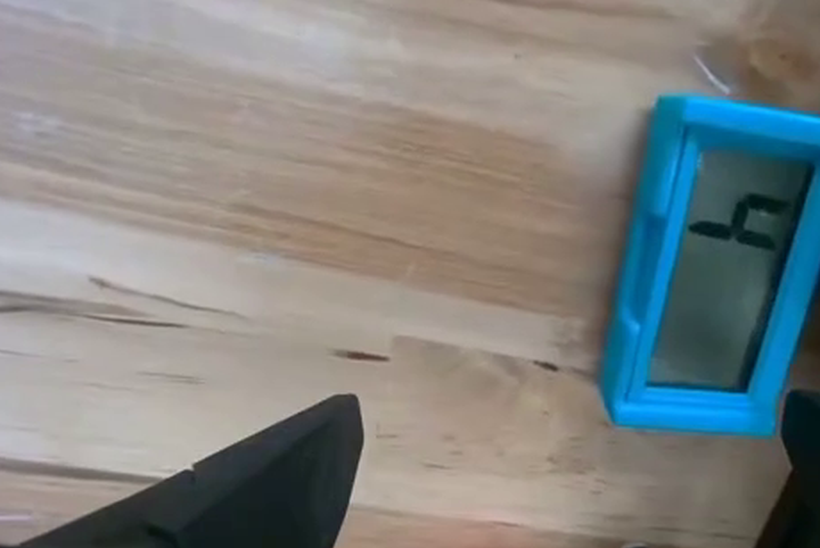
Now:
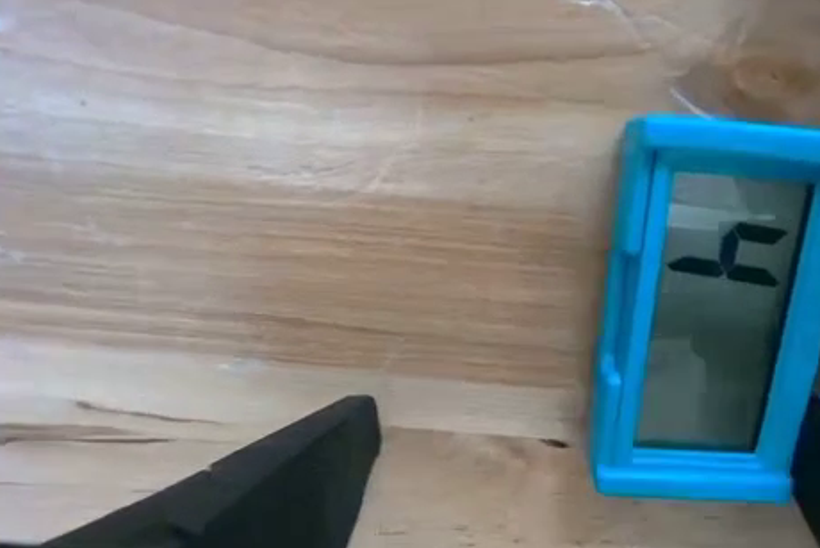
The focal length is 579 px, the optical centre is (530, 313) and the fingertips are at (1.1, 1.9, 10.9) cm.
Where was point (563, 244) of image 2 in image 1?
[586, 185]
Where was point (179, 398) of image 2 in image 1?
[198, 286]
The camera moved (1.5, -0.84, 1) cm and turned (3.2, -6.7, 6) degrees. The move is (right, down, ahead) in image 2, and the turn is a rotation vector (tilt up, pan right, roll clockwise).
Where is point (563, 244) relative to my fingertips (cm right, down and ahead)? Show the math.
In image 1: (586, 185)
Lens distortion: small
Corrected for the turn = (586, 185) rotated by (-3.2, 6.7, -6) degrees = (642, 208)
Parallax in x = 642 - 563 = 79 px
Pixels from centre = 642 - 530 = 112 px
Depth = (focal length * move right - pixels from centre * move ahead) / parallax = (579 * 1.5 - 112 * 1) / 79 = (868.5 - 112) / 79 = 756.5 / 79 = 9.6 cm
Right of the camera = (x - centre x) * depth / focal length = (563 - 530) * 9.6 / 579 = 0.5 cm
Down from the camera = (y - centre y) * depth / focal length = (244 - 313) * 9.6 / 579 = -1.1 cm
Offset = (right, down, depth) - fingertips = (0.5, -1.1, 9.6) - (1.1, 1.9, 10.9) = (-0.6, -3.0, -1.3) cm
Between the fingers? no
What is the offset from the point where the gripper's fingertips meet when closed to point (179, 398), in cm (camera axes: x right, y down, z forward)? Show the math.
In image 1: (198, 286)
Lens distortion: small
Corrected for the turn = (198, 286) rotated by (-3.2, 6.7, -6) degrees = (283, 348)
Parallax in x = 283 - 179 = 104 px
Pixels from centre = 283 - 530 = -247 px
Depth = (focal length * move right - pixels from centre * move ahead) / parallax = (579 * 1.5 - (-247) * 1) / 104 = (868.5 - (-247)) / 104 = 1115.5 / 104 = 10.7 cm
Right of the camera = (x - centre x) * depth / focal length = (179 - 530) * 10.7 / 579 = -6.5 cm
Down from the camera = (y - centre y) * depth / focal length = (398 - 313) * 10.7 / 579 = 1.6 cm
Offset = (right, down, depth) - fingertips = (-6.5, 1.6, 10.7) - (1.1, 1.9, 10.9) = (-7.6, -0.3, -0.2) cm
Between the fingers? no
